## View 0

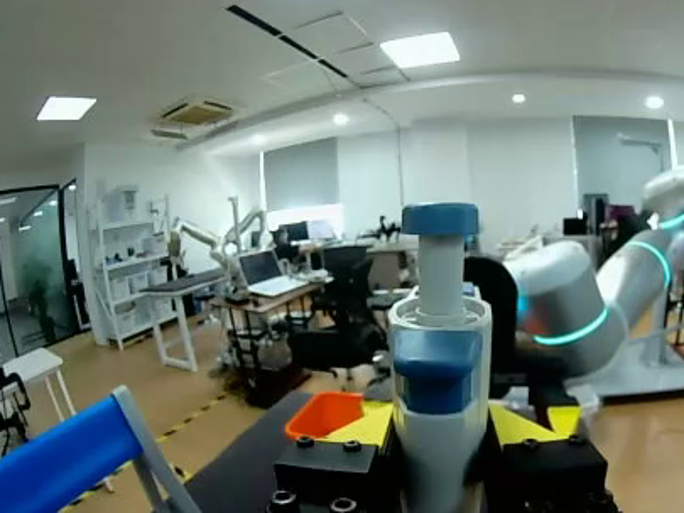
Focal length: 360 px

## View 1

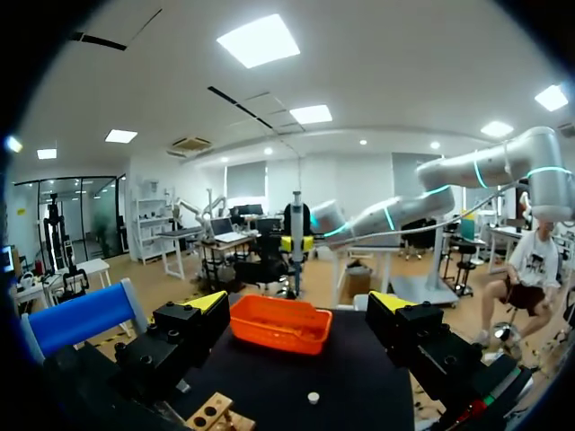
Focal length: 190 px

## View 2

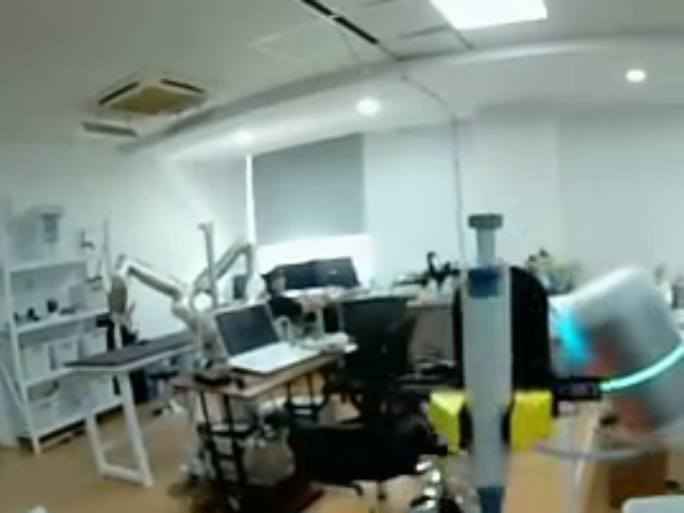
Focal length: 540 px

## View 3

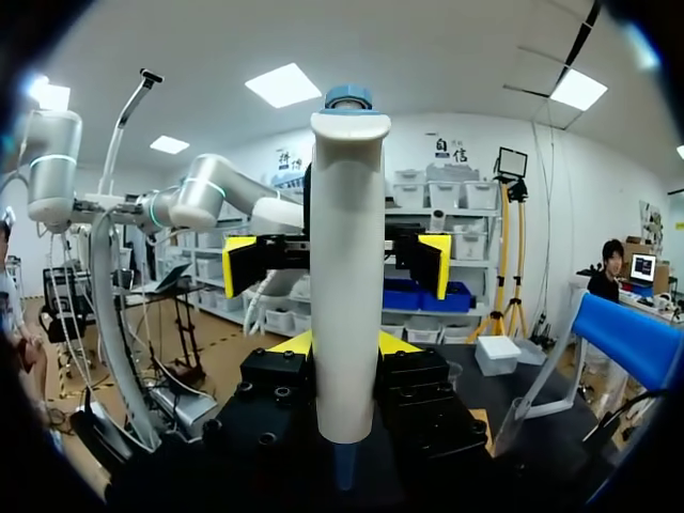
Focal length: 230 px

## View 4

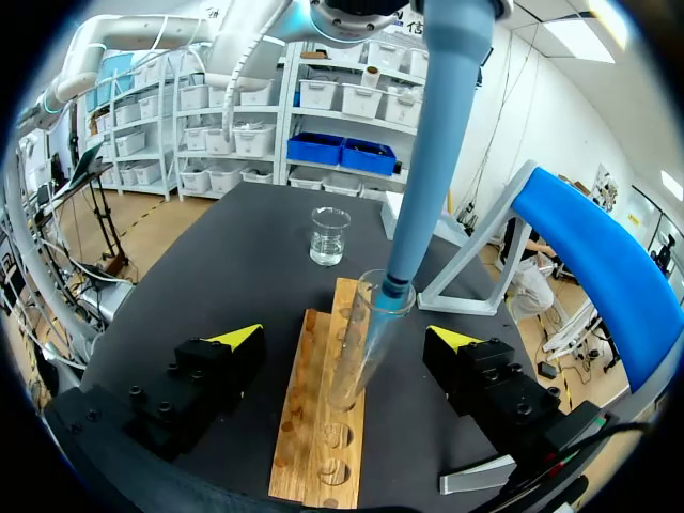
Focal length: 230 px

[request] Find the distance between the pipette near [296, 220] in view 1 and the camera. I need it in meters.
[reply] 0.38 m
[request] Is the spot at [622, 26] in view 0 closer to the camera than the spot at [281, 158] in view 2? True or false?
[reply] true
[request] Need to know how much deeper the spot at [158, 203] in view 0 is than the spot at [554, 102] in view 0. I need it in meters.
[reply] 1.04 m
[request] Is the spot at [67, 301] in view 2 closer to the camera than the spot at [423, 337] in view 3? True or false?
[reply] false
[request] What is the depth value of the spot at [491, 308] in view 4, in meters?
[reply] 0.34 m
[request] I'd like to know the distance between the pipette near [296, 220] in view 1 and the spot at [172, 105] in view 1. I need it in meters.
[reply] 2.78 m
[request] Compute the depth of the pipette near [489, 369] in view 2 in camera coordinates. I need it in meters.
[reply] 0.26 m
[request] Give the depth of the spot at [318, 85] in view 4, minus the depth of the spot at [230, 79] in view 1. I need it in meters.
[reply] -0.27 m
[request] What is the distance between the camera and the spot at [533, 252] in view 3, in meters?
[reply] 1.83 m
